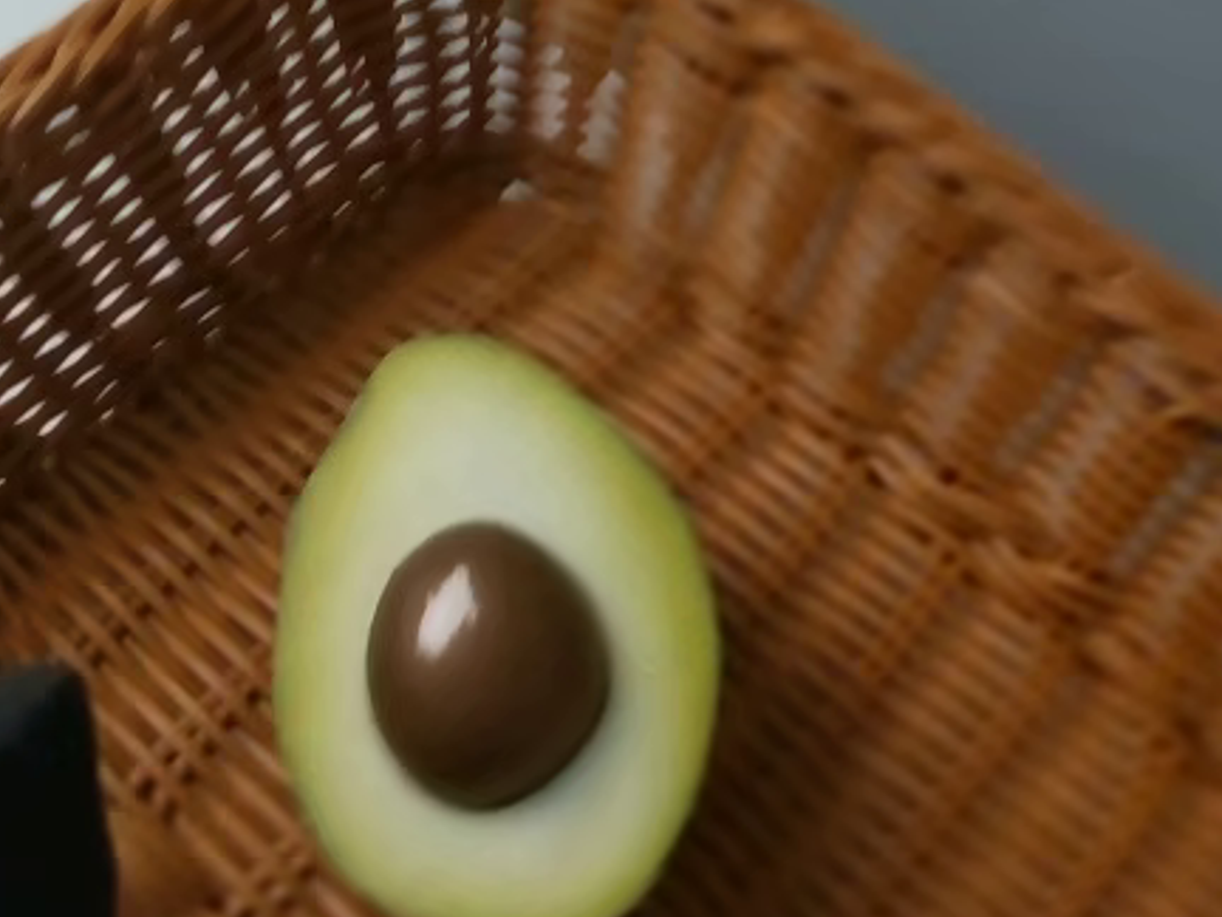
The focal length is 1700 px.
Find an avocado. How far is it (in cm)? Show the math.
Pixel: (499, 635)
Edge pixels: (275, 642), (717, 642)
Apparent size = 717 − 275 = 442 px
Actual size ≈ 6.3 cm
Distance from the camera = focal length × actual size / apparent size = 1700 × 6.3 / 442 = 24.2 cm
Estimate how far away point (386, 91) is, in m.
0.319
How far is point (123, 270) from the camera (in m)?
0.288
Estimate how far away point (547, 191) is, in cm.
33.7
